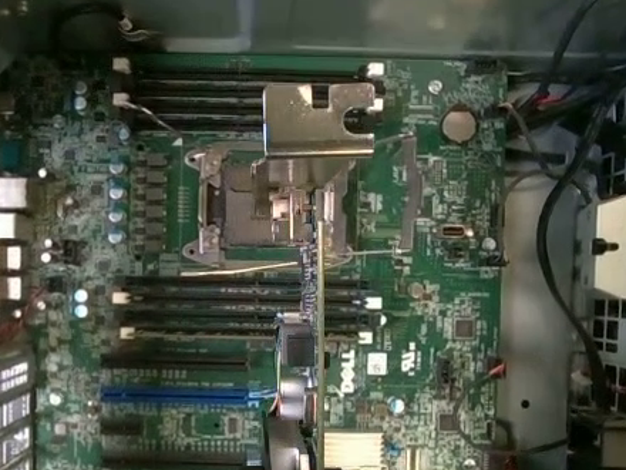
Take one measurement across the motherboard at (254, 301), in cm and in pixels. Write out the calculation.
Actual size ≈ 28.7 cm
Edge pixels: (24, 308), (498, 295)
Size in pixels = sqrt((498 - 24)^2 + (308 - 295)^2) = 474 px
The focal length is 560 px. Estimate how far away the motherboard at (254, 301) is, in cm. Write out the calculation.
Depth = focal length * actual size / size in pixels = 560 * 28.7 / 474 = 33.9 cm
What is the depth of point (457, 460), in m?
0.34
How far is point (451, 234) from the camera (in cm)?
32.8
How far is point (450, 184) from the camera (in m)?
0.34
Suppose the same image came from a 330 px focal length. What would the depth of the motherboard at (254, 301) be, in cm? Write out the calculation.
Depth = focal length * actual size / size in pixels = 330 * 28.7 / 474 = 20.0 cm
